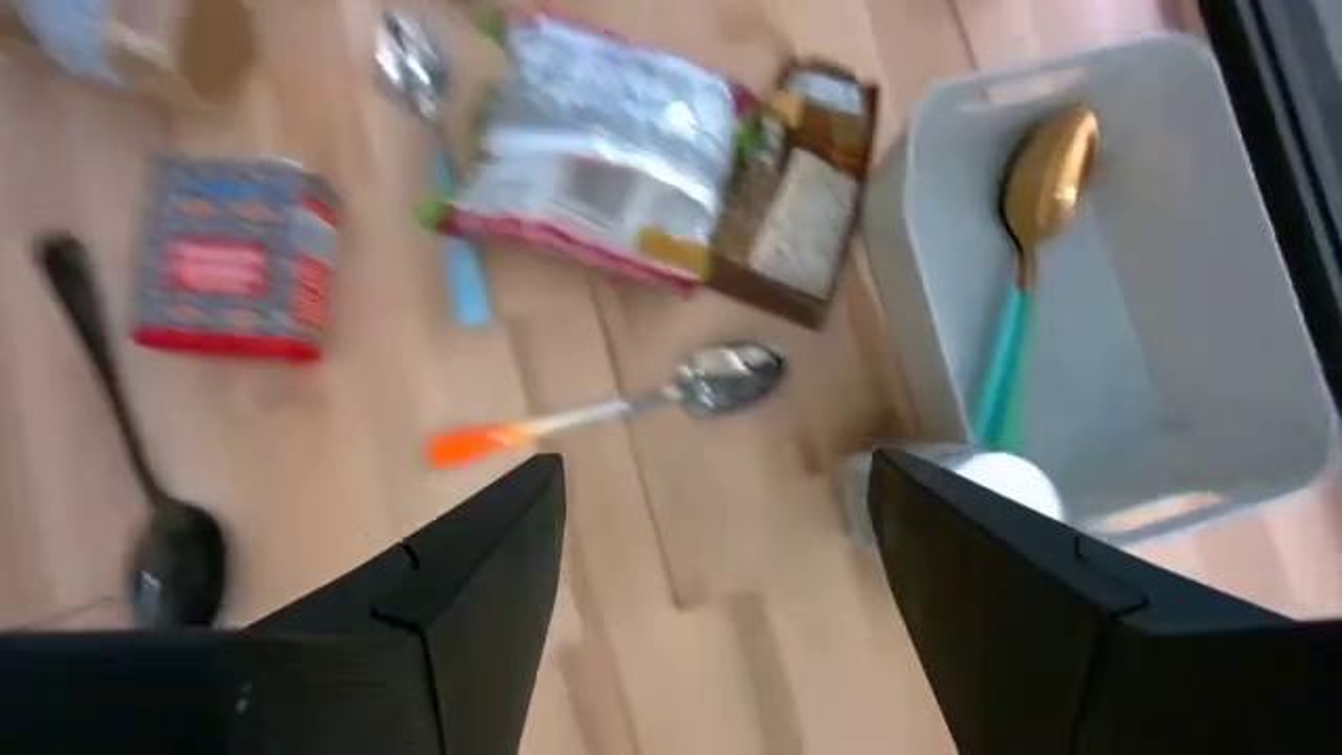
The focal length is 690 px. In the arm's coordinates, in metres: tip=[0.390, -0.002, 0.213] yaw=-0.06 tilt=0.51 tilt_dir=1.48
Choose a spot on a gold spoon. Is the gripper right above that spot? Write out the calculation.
Gold spoon: pixel (1051, 166)
Where the gripper would land: (682, 481)
Offset right in the image ≈ 0.173 m
Offset up in the image ≈ 0.147 m
Image right, in the arm's axes = (cos(yaw), sin(yaw)) = (cos(-0.06), sin(-0.06)) = (0.998, -0.060)
Image up, in the arm's axes = (-sin(yaw), cos(yaw)) = (0.060, 0.998)
Move = offset right * image right + offset up * image up = 0.173 * (0.998, -0.060) + 0.147 * (0.060, 0.998) = (0.181, 0.136) m
New position = tip + move = (0.390, -0.002) + (0.181, 0.136) = (0.571, 0.134) m
Length of the move = sqrt(0.181^2 + 0.136^2) = 0.226 m
Lined up (within 0.02 m)? 0.226 >= 0.02, so no
